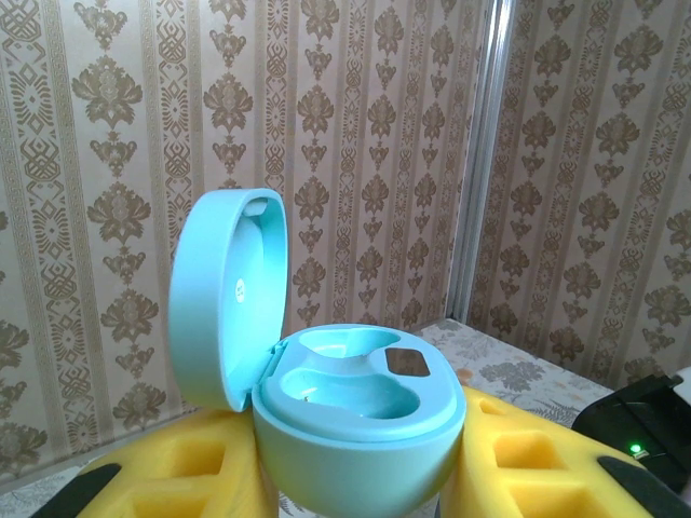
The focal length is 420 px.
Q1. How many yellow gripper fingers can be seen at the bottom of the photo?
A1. There are two yellow gripper fingers.

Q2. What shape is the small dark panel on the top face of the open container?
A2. It is a rectangle with rounded corners.

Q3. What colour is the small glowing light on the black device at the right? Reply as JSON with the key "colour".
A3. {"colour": "green"}

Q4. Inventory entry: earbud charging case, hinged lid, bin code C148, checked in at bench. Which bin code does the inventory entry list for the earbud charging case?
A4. Bin code C148

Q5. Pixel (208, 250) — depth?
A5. 0.061m

